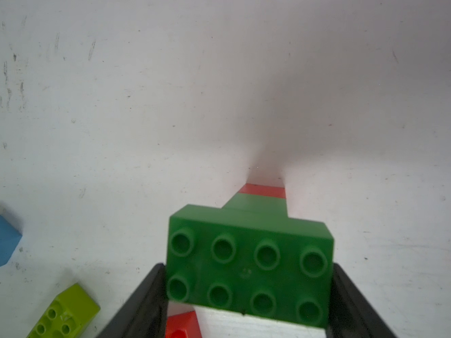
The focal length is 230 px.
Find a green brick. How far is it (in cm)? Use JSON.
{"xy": [250, 262], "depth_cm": 8.0}
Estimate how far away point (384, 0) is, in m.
0.16
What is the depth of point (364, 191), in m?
0.16
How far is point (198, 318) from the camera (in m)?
0.18
